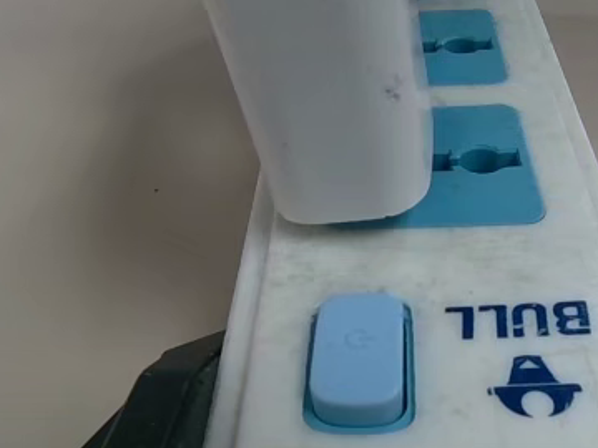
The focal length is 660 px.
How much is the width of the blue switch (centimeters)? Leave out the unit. 1.2
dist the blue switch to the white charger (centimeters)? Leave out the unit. 3.3
